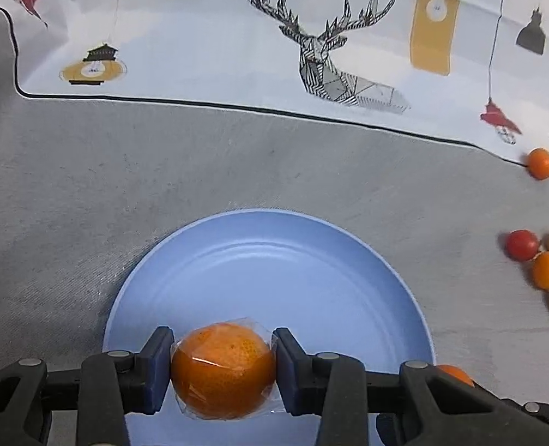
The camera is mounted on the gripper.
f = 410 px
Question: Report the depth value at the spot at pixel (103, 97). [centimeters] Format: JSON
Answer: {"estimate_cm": 32.4}

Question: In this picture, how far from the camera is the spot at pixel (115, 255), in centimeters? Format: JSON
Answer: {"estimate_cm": 23.9}

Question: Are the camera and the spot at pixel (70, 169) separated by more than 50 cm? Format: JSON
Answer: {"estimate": false}

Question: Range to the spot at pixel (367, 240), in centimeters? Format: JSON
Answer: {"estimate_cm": 30.1}

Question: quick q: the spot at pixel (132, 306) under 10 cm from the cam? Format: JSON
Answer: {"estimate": false}

